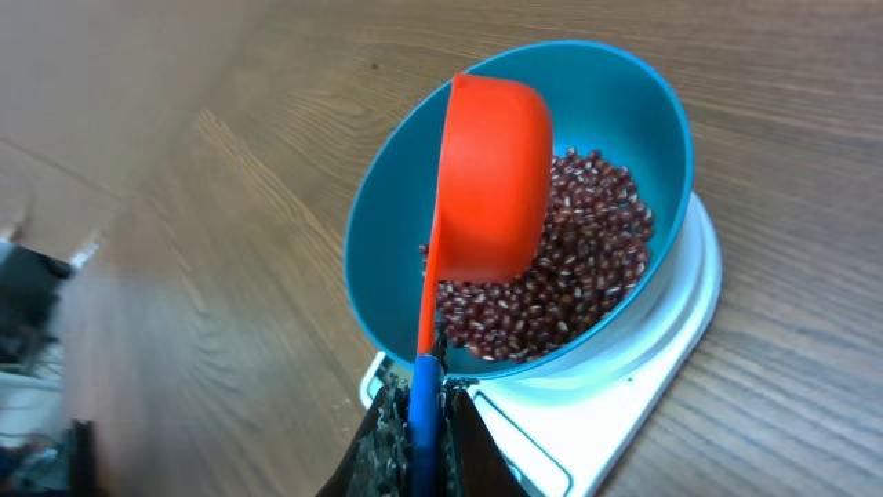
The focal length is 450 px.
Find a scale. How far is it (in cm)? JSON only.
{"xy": [599, 398], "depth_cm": 21.1}
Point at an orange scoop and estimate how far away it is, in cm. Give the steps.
Position in the image: (494, 164)
Endpoints: (435, 213), (541, 227)
Apparent size = √((541 - 435)² + (227 - 213)²) = 107 px
Physical size ≈ 2.9 cm
Distance from the camera = focal length × physical size / apparent size = 450 × 2.9 / 107 = 12.2 cm
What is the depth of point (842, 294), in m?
0.197
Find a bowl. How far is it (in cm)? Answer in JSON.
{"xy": [611, 101], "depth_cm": 21.6}
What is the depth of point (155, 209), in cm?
71.9
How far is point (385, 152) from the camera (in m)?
0.257
